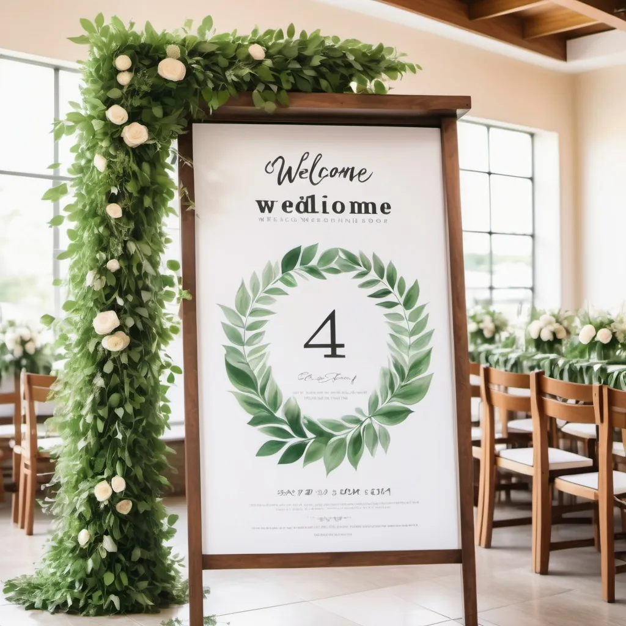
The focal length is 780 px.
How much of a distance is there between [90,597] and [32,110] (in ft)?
12.9

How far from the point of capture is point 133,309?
2.95 m

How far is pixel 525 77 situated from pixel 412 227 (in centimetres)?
627

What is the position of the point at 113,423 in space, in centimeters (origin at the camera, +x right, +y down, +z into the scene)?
(-76, 42, 300)

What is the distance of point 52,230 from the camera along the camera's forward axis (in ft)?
19.0

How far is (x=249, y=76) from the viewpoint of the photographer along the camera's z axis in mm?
2641

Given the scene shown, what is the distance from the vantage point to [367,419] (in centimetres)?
262

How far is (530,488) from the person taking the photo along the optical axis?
533cm

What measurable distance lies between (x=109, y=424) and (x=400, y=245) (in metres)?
1.30

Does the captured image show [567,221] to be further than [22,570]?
Yes

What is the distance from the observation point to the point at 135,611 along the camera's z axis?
9.95ft

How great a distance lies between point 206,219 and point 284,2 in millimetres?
4430

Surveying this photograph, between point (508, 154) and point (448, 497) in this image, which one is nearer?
point (448, 497)

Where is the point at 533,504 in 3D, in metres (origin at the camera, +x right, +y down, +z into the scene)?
(1.07, 0.93, 3.82)

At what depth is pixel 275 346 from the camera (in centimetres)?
261

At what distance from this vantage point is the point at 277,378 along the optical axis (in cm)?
260

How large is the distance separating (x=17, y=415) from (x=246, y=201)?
10.5 feet

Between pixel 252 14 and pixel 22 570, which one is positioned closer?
pixel 22 570

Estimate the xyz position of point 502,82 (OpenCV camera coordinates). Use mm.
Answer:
(1931, -2355, 8008)

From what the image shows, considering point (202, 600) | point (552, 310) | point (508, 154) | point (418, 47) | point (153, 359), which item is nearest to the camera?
point (202, 600)

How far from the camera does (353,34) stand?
681 centimetres

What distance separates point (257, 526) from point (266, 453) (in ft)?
0.76

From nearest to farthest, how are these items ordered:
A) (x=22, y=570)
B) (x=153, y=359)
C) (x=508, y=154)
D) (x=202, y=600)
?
(x=202, y=600)
(x=153, y=359)
(x=22, y=570)
(x=508, y=154)
